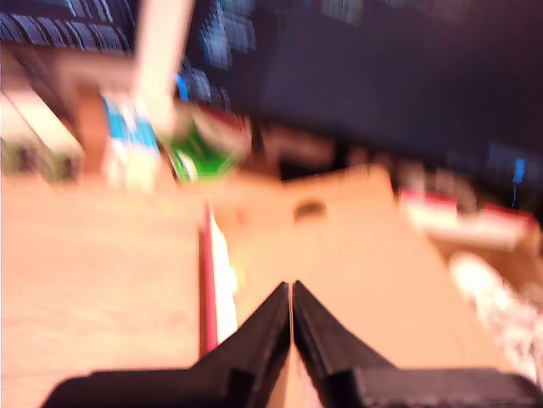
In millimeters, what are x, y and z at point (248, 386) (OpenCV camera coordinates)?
(-6, 31, 69)

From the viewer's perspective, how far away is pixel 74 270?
31.6cm

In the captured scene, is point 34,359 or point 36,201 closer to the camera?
point 34,359

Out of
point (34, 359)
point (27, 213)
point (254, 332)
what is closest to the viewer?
point (254, 332)

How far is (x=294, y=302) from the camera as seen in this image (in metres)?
0.114

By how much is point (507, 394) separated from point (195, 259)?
1.086 feet

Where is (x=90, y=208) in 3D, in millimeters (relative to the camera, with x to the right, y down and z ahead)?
(-178, -3, 360)

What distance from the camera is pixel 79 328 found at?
289 millimetres

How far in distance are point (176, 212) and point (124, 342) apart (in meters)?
0.140

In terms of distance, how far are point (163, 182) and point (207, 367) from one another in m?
0.357

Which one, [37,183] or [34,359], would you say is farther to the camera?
[37,183]

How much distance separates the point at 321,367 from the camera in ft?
0.263

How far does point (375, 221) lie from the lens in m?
0.380

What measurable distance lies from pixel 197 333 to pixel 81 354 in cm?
8.4

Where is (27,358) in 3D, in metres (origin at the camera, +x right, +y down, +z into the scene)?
(-0.174, 0.101, 0.264)

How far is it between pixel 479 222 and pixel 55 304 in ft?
1.521

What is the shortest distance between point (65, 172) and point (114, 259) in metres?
0.102

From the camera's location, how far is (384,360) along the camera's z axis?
0.083 meters

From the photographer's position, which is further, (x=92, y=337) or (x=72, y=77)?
(x=72, y=77)

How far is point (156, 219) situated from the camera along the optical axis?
378mm

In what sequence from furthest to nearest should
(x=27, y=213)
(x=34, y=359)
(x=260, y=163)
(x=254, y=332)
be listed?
(x=260, y=163) → (x=27, y=213) → (x=34, y=359) → (x=254, y=332)

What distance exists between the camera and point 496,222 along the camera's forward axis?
48.4 cm

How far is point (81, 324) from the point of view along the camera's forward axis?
0.292m
